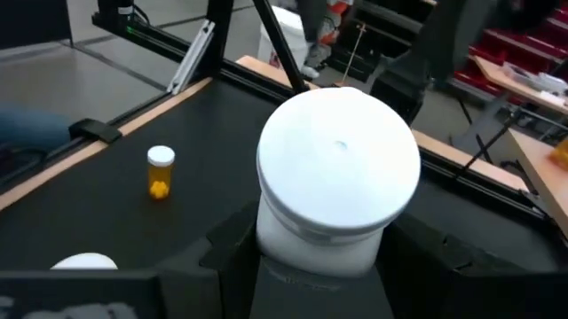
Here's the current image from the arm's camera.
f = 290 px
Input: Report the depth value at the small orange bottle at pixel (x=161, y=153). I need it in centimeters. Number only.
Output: 30.3
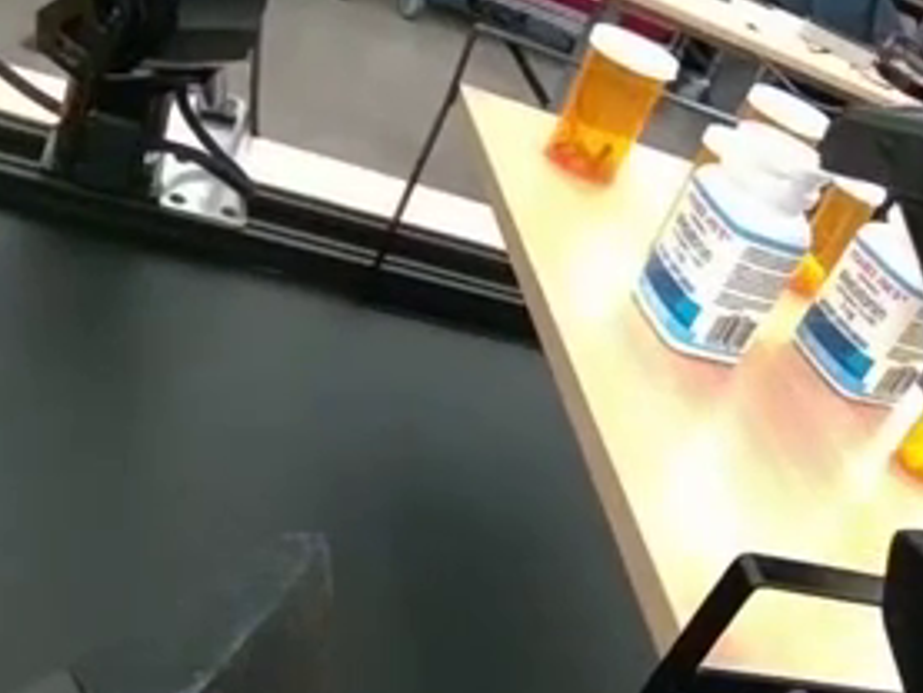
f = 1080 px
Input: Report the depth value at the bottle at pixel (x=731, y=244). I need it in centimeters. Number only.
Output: 39.1
